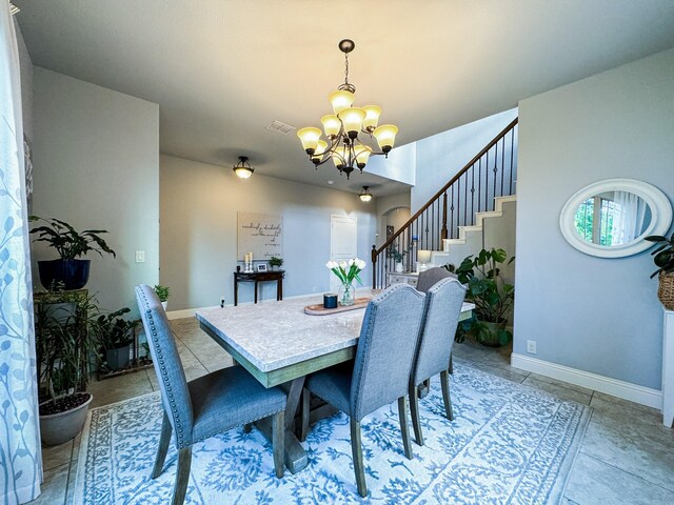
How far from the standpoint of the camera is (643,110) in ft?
6.89

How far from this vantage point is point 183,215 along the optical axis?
4547 millimetres

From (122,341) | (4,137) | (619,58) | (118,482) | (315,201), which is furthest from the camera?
(315,201)

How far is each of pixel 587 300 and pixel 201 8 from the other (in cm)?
362

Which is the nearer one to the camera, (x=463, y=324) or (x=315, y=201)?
(x=463, y=324)

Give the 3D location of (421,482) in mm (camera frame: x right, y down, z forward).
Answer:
(439, 1190, 1398)

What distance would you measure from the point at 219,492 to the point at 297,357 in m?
0.84

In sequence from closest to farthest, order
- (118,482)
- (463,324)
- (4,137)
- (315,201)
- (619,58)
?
1. (4,137)
2. (118,482)
3. (619,58)
4. (463,324)
5. (315,201)

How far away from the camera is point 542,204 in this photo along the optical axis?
102 inches

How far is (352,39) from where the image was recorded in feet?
6.09

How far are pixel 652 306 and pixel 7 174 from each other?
158 inches

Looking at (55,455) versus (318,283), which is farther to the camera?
(318,283)

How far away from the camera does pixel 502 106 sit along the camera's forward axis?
275cm

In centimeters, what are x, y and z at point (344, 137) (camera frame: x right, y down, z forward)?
(6, -92, 216)

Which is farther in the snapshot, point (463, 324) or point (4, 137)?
point (463, 324)

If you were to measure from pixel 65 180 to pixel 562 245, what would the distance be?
4486mm

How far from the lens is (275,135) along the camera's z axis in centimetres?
347

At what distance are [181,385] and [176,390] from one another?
1.0 inches

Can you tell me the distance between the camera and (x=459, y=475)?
145 centimetres

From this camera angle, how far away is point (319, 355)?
1.28 m

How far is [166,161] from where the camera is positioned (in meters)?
4.38

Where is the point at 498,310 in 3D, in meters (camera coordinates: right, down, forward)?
(2.01, 0.73, 3.36)

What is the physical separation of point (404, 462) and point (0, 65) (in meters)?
2.70
